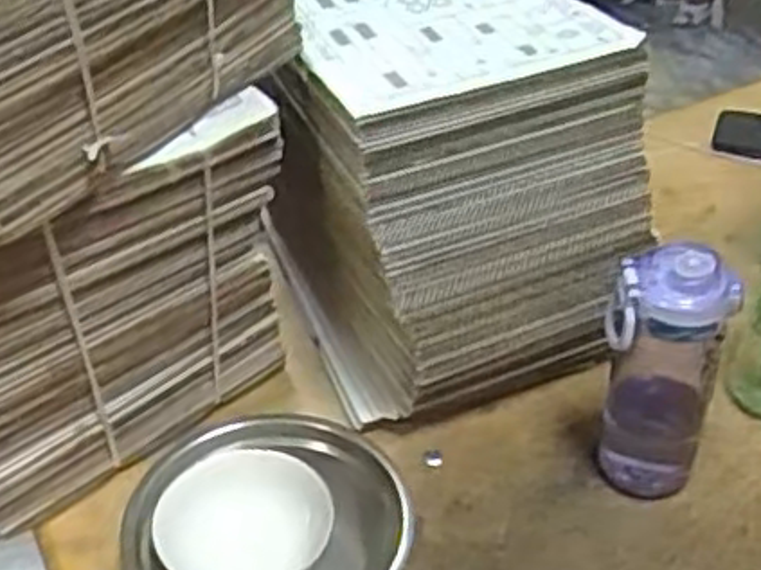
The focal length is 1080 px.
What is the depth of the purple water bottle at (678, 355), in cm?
81.3
